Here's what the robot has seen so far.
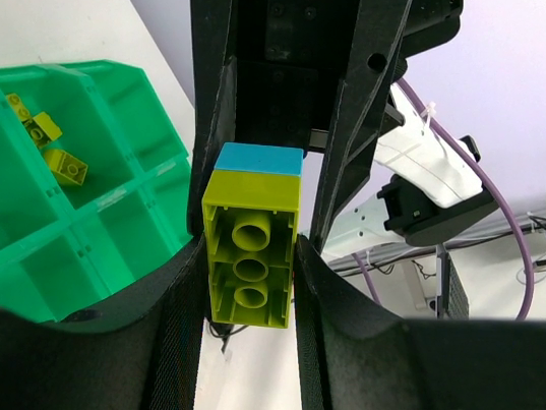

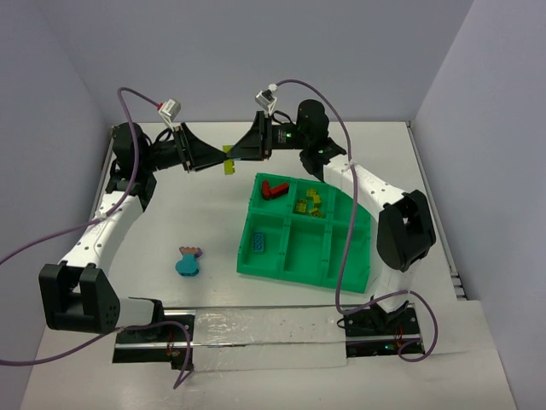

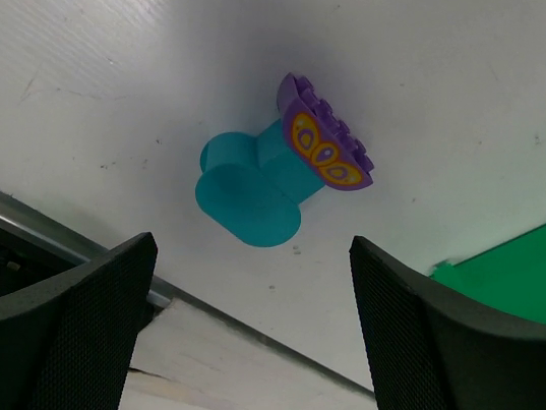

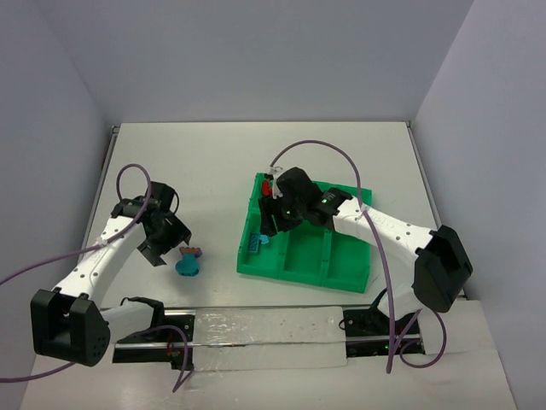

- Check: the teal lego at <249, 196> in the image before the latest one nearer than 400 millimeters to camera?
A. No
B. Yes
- B
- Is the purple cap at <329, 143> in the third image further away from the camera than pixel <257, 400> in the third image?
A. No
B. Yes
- A
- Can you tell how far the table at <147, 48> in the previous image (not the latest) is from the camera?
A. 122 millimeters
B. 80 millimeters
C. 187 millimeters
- C
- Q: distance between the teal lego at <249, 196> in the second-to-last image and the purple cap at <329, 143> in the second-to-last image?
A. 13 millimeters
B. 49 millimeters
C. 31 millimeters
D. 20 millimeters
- B
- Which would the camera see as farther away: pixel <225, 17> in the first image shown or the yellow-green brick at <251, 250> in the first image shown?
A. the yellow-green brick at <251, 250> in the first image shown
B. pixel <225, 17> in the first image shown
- B
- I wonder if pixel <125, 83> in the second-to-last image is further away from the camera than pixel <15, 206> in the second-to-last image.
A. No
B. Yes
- A
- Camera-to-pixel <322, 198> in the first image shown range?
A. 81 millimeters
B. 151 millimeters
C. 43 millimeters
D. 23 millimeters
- B
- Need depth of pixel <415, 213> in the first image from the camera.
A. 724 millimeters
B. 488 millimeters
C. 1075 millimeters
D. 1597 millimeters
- B
